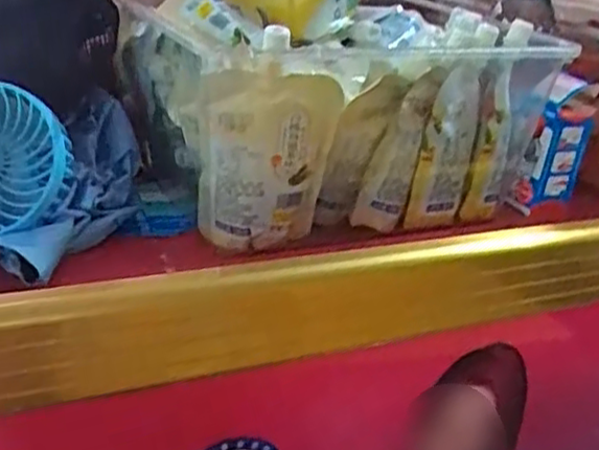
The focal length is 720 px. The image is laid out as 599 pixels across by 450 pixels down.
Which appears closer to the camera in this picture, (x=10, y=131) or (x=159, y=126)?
(x=10, y=131)

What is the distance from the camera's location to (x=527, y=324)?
564 millimetres

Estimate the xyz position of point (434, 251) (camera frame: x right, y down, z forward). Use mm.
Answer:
(89, 18, 478)

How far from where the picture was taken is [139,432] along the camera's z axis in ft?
1.466

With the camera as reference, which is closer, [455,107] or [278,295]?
[278,295]

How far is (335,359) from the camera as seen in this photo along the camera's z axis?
487mm

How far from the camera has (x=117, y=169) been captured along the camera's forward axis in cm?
50.8

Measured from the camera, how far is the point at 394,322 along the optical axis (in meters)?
0.492

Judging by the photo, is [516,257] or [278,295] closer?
[278,295]

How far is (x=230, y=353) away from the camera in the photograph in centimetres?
43.9

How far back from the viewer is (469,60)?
503 mm

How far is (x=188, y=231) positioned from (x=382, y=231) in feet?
0.470

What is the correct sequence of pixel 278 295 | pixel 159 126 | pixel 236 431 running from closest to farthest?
pixel 278 295 → pixel 236 431 → pixel 159 126

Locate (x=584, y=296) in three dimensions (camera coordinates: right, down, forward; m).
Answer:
(0.222, 0.056, 0.573)

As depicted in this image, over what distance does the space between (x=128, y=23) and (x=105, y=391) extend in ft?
1.034

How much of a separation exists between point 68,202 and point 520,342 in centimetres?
36.0

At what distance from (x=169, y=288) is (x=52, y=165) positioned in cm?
12.1

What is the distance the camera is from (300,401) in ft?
1.632

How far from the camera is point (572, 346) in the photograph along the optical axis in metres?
0.610

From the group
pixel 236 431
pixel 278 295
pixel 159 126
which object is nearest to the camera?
pixel 278 295

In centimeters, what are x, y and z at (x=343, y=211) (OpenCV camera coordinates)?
(3.2, -1.0, 53.5)

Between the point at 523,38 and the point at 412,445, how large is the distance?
1.065 ft

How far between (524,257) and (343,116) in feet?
0.532
